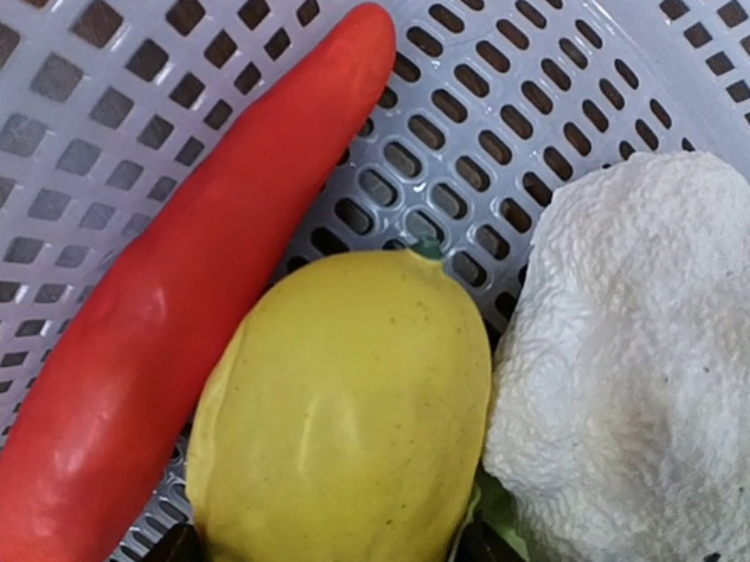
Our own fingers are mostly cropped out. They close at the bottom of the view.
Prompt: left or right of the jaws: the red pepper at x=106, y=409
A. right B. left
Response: B. left

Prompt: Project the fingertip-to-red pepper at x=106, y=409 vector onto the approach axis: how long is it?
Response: 12 mm

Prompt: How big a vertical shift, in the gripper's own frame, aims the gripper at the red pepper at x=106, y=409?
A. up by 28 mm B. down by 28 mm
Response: A. up by 28 mm

